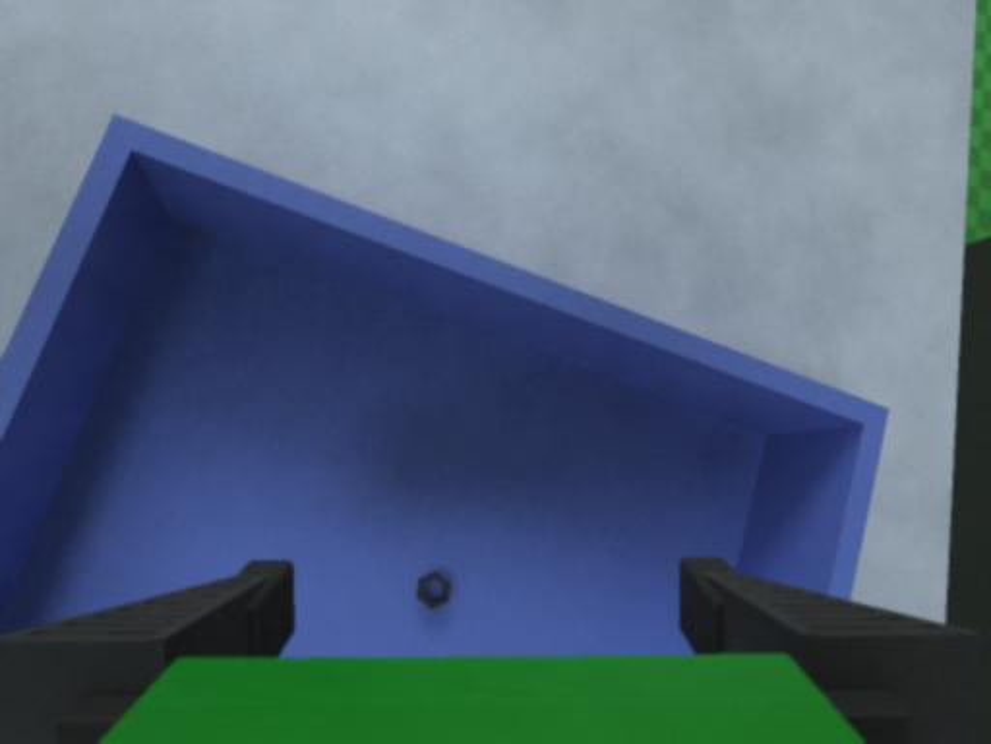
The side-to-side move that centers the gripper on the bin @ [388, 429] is 3.2 cm to the left.
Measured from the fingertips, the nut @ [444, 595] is 8.8 cm away.
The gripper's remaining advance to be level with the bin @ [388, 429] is 9.4 cm.
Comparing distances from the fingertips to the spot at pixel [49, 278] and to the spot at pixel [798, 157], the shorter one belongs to the spot at pixel [49, 278].
